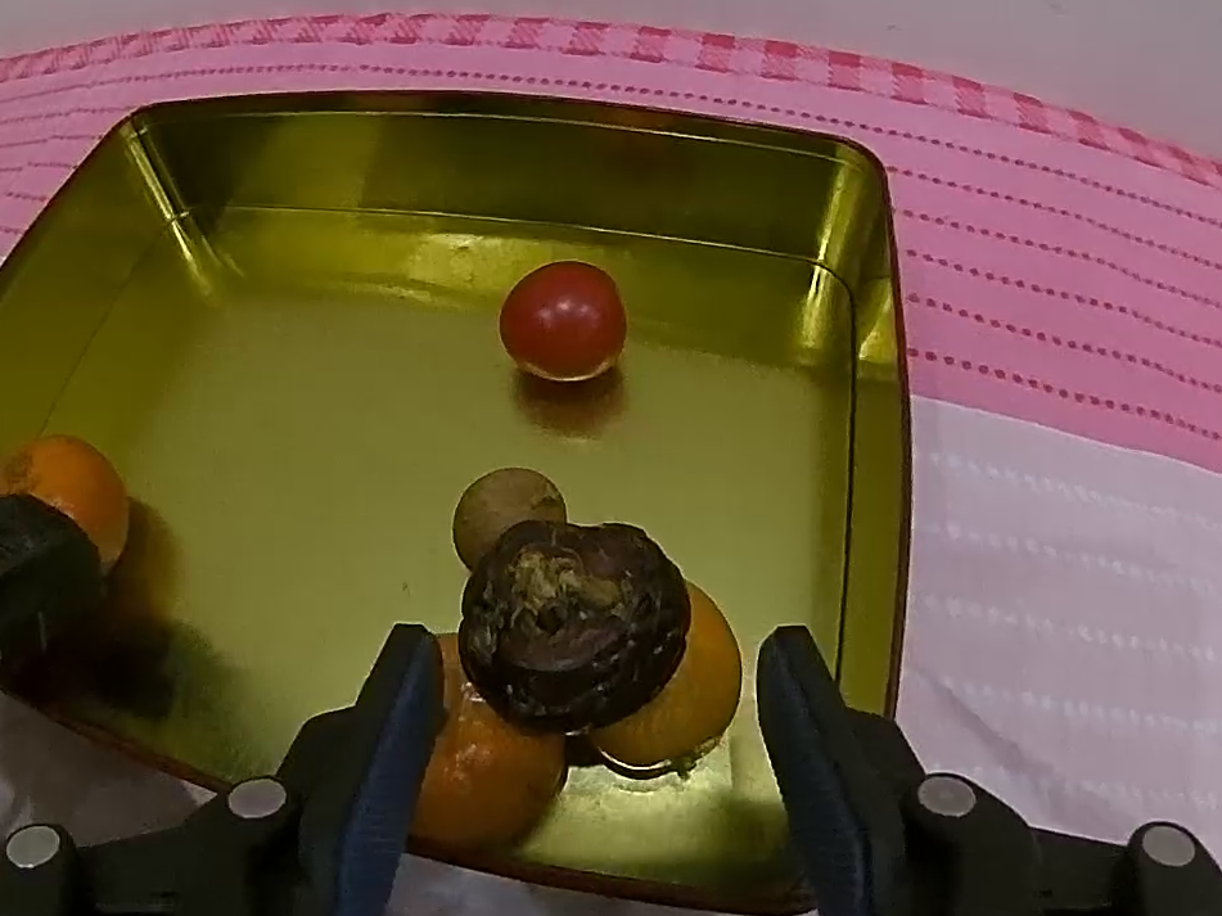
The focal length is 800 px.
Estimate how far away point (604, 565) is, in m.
0.12
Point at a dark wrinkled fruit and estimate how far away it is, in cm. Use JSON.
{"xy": [576, 626], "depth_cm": 11.4}
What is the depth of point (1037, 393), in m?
0.20
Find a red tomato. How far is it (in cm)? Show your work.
Position in the image: (559, 319)
Edge pixels: (498, 330), (626, 316)
Size in the image = √((626 − 498)² + (330 − 316)²) = 129 px
True size ≈ 3.1 cm
Depth = focal length × true size / size in the image = 800 × 3.1 / 129 = 19.2 cm
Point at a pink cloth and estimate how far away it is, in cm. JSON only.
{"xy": [1182, 365], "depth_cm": 20.5}
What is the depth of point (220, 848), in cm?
6.6
